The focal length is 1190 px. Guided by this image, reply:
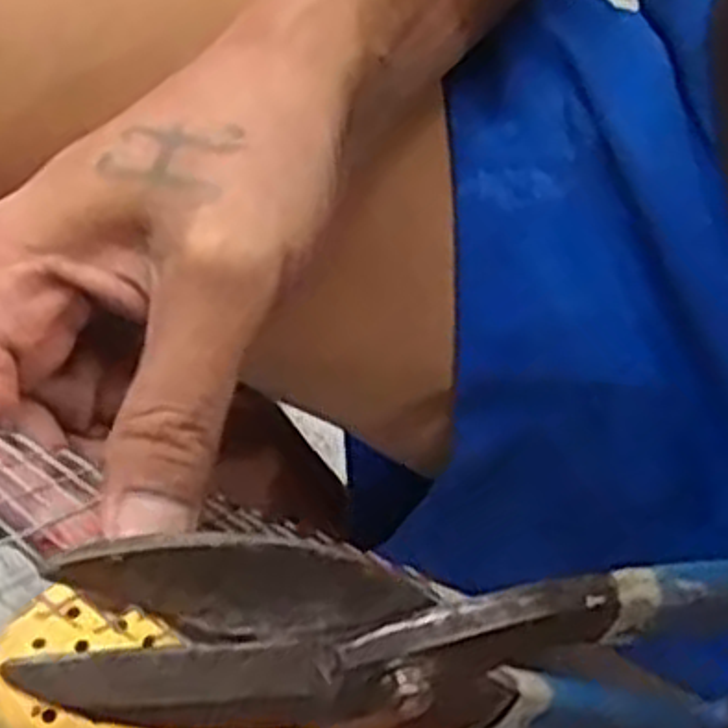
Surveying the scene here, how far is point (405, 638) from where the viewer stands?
0.241 metres

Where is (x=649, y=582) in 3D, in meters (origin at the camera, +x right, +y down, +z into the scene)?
(0.059, 0.045, 0.258)

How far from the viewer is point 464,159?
36.3 cm

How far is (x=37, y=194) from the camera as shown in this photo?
0.799 ft

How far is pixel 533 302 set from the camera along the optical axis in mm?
372

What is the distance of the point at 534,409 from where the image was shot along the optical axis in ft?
1.262

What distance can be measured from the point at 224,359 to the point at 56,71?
0.384ft

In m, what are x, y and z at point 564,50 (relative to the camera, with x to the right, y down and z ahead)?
(0.063, -0.100, 0.384)

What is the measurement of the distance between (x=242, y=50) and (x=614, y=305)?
160 mm

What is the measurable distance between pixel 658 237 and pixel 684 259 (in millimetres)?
11

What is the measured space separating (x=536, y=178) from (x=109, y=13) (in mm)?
137

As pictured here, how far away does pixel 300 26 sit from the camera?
280 mm

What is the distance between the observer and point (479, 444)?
394mm

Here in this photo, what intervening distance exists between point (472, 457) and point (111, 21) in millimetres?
182

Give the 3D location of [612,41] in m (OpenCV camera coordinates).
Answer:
(0.081, -0.106, 0.398)

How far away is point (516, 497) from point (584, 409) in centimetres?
4.2

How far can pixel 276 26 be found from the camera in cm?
28.2

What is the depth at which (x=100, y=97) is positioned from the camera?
31.0cm
